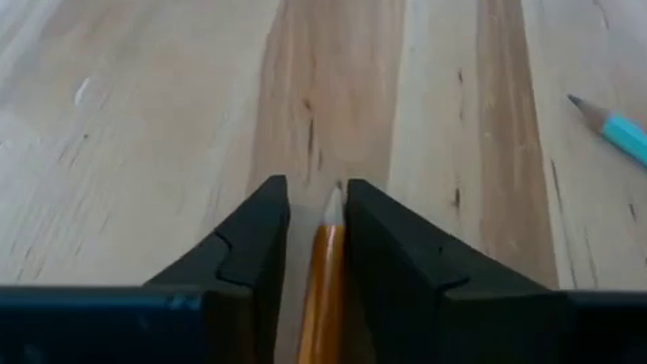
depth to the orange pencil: 9 cm
